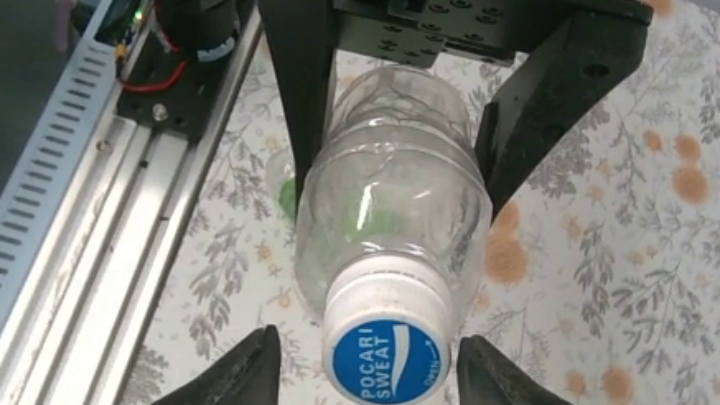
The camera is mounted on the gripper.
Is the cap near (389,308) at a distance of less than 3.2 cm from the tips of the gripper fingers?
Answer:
yep
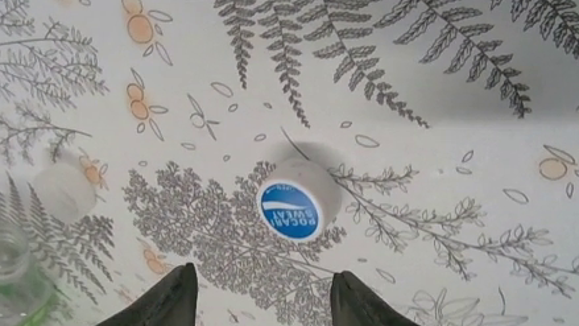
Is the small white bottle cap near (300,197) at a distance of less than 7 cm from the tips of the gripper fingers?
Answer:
yep
